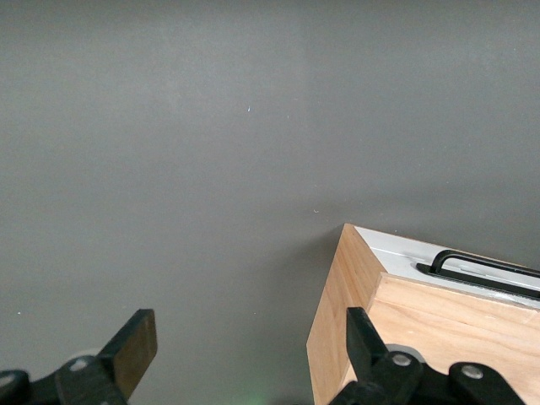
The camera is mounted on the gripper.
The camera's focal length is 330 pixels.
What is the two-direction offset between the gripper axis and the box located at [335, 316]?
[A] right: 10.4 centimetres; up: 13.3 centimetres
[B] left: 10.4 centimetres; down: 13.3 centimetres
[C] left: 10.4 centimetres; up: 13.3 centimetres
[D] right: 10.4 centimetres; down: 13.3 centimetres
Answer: D
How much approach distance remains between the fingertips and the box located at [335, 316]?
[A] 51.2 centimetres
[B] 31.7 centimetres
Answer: B
